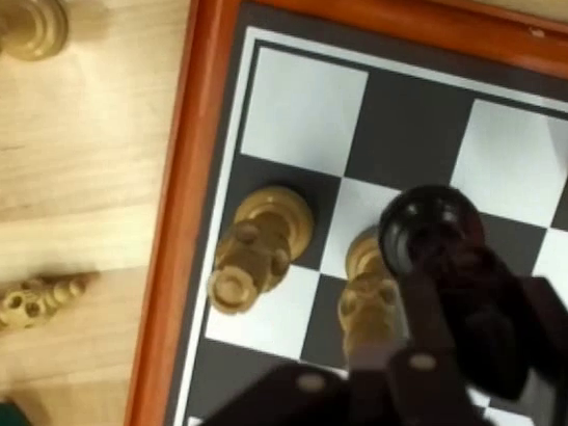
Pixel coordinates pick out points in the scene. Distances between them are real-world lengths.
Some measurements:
measured distance the point at (515, 128) to the point at (145, 2): 14.9 centimeters
measured distance the point at (54, 170) to the point at (466, 301): 22.0 centimeters
measured distance the point at (399, 179) to the point at (206, 262): 8.4 centimeters
farther from viewpoint the point at (54, 170) vs the point at (515, 128): the point at (54, 170)
the point at (206, 262) depth estimate: 30.6 centimeters
the point at (399, 179) distance from viewpoint: 28.2 centimeters
